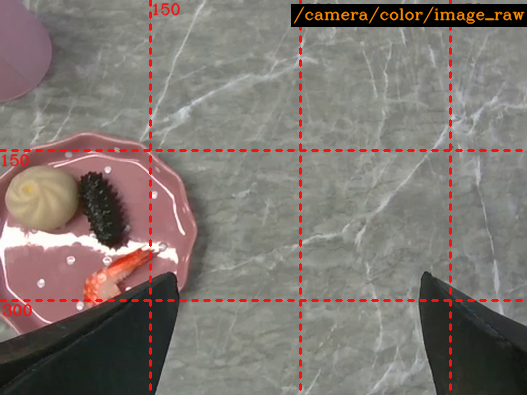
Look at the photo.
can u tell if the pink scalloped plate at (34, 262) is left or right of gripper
Left.
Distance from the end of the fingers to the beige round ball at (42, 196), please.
Roughly 31.3 centimeters.
